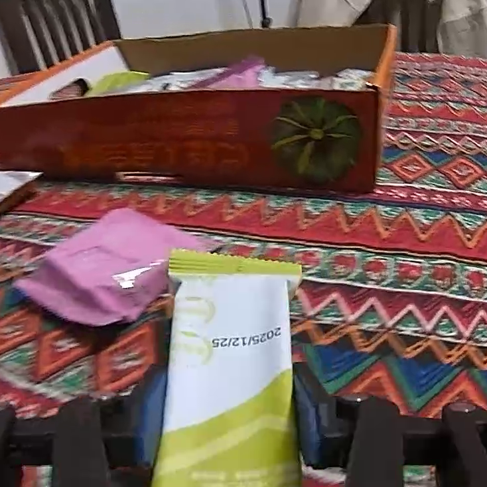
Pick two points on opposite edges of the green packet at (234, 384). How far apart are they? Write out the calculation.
True span: about 3.2 cm
Edges: (168, 379), (291, 390)
Apparent span = sqrt((291 - 168)^2 + (390 - 379)^2) = 123 px
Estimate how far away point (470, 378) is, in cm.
17.7
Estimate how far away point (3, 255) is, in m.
0.30
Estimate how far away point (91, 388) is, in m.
0.20
